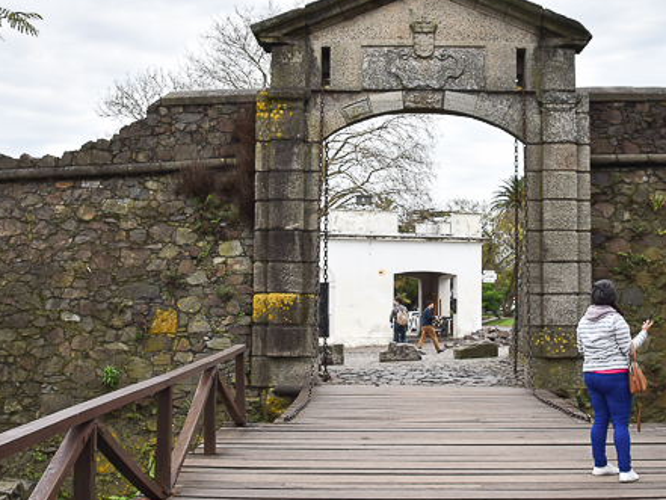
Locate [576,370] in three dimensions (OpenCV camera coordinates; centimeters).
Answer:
(231, 114, 787)

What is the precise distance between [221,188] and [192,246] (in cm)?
66

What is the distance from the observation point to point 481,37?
7.96 m

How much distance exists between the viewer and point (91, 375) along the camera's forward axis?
342 inches

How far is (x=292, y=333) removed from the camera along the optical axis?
26.2 feet

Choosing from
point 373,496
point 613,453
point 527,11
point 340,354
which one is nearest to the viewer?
point 373,496

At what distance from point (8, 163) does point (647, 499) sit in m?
7.33

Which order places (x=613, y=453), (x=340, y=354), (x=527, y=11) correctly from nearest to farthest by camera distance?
(x=613, y=453) → (x=527, y=11) → (x=340, y=354)

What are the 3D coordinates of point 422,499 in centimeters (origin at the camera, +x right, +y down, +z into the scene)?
(47, 131, 447)

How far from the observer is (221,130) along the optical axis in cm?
853

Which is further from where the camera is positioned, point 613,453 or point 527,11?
point 527,11

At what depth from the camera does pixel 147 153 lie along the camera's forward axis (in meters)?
8.70

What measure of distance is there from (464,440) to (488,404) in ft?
4.97

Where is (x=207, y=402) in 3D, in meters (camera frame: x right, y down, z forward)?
(-0.78, 0.95, 5.40)

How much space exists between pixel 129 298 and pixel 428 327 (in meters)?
11.2

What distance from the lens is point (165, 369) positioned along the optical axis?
844 centimetres

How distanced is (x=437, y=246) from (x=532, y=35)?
49.4 feet

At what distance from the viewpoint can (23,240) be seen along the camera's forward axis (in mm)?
9040

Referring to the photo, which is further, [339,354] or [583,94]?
[339,354]

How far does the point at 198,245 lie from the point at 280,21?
7.72 feet

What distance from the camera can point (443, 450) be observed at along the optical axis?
560 centimetres

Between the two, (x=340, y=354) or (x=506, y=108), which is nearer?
(x=506, y=108)

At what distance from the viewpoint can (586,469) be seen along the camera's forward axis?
16.5ft
